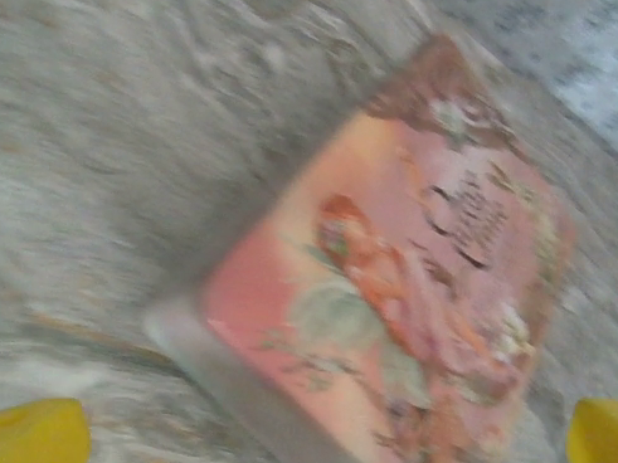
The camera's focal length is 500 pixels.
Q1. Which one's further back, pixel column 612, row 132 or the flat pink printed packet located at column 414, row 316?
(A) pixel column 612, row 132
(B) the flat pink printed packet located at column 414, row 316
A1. A

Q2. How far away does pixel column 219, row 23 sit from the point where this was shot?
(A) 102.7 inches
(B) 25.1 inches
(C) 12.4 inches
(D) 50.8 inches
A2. C

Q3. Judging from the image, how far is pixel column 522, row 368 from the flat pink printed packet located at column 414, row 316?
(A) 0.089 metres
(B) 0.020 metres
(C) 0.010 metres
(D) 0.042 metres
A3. A

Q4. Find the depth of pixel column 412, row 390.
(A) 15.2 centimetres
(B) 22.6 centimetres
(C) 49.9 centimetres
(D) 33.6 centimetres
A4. B

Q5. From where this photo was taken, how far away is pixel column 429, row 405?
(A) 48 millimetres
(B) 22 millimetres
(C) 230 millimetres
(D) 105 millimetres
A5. C

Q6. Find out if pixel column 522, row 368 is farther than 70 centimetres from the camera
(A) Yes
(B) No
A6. B

